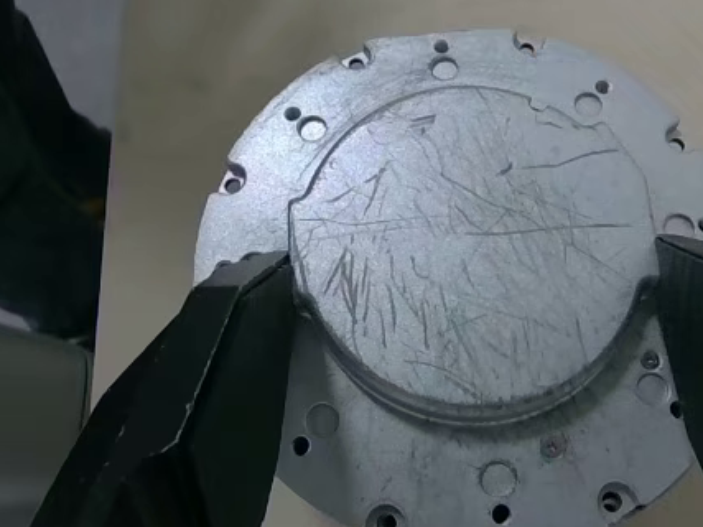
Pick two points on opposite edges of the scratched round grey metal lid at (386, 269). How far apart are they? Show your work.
True size: about 7.1 cm
Edges: (203, 225), (659, 336)
Apparent size = sqrt((659 - 203)^2 + (336 - 225)^2) = 469 px
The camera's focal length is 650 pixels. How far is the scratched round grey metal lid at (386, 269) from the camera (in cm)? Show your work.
Distance = focal length * true size / apparent size = 650 * 7.1 / 469 = 9.8 cm
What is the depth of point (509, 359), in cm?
8.9
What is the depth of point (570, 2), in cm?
17.9
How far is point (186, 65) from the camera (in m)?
0.178
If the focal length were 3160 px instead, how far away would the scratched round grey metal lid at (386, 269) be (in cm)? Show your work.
Distance = focal length * true size / apparent size = 3160 * 7.1 / 469 = 47.8 cm
